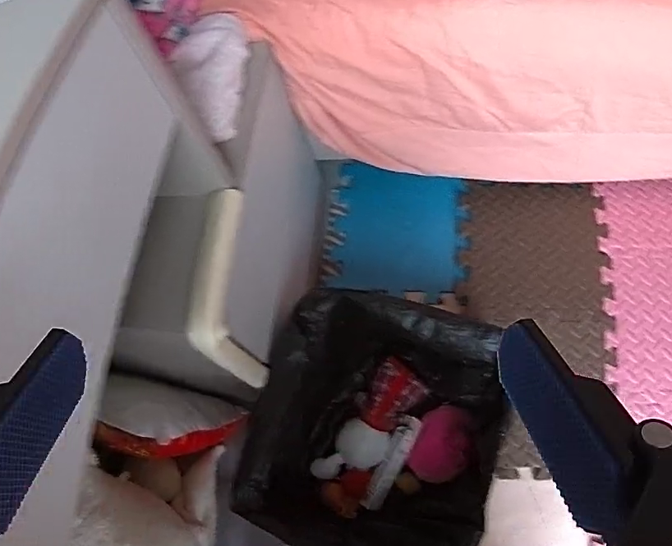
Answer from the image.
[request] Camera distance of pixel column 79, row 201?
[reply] 32.5 centimeters.
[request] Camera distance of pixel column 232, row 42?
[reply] 65.7 centimeters.
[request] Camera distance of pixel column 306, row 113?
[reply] 83.0 centimeters.
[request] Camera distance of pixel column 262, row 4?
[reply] 68.6 centimeters.
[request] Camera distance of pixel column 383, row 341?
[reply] 76.6 centimeters.
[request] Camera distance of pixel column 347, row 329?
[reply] 74.9 centimeters.
